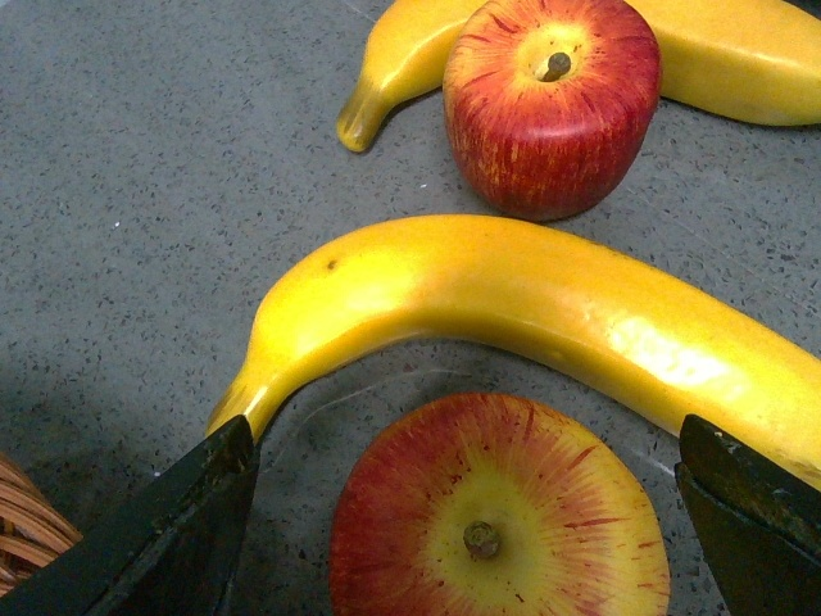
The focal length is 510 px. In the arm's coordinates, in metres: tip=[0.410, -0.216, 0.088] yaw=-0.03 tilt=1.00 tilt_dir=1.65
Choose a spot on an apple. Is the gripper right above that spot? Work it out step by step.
Apple: at (485, 506)
Going straight down, the gripper lands at: (458, 434)
Gap right in the picture ~ 0.005 m
Gap up in the picture ~ -0.014 m
Picture right, in the arm's axes = (cos(yaw), sin(yaw)) = (cos(-0.03), sin(-0.03)) = (1.000, -0.030)
Picture up, in the arm's axes = (-sin(yaw), cos(yaw)) = (0.030, 1.000)
Move = gap right * picture right + gap up * picture up = 0.005 * (1.000, -0.030) + (-0.014) * (0.030, 1.000) = (0.005, -0.014) m
Goal = tip + move = (0.410, -0.216) + (0.005, -0.014) = (0.415, -0.230) m
Distance to move = sqrt(0.005**2 + (-0.014)**2) = 0.015 m
Lined up (within 0.02 m)? 0.015 < 0.02, so yes
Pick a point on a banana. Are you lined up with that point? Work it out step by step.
Banana: at (536, 291)
Going straight down, the gripper lands at: (458, 434)
Gap right in the picture ~ 0.023 m
Gap up in the picture ~ 0.046 m
Picture right, in the arm's axes = (cos(yaw), sin(yaw)) = (cos(-0.03), sin(-0.03)) = (1.000, -0.030)
Picture up, in the arm's axes = (-sin(yaw), cos(yaw)) = (0.030, 1.000)
Move = gap right * picture right + gap up * picture up = 0.023 * (1.000, -0.030) + 0.046 * (0.030, 1.000) = (0.024, 0.045) m
Goal = tip + move = (0.410, -0.216) + (0.024, 0.045) = (0.434, -0.171) m
Distance to move = sqrt(0.024**2 + 0.045**2) = 0.051 m
Lined up (within 0.02 m)? 0.051 >= 0.02, so no
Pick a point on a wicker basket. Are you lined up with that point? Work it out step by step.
Wicker basket: at (35, 533)
Going straight down, the gripper lands at: (458, 434)
Gap right in the picture ~ -0.086 m
Gap up in the picture ~ -0.021 m
Picture right, in the arm's axes = (cos(yaw), sin(yaw)) = (cos(-0.03), sin(-0.03)) = (1.000, -0.030)
Picture up, in the arm's axes = (-sin(yaw), cos(yaw)) = (0.030, 1.000)
Move = gap right * picture right + gap up * picture up = -0.086 * (1.000, -0.030) + (-0.021) * (0.030, 1.000) = (-0.087, -0.018) m
Goal = tip + move = (0.410, -0.216) + (-0.087, -0.018) = (0.323, -0.234) m
Distance to move = sqrt((-0.087)**2 + (-0.018)**2) = 0.089 m
Lined up (within 0.02 m)? 0.089 >= 0.02, so no
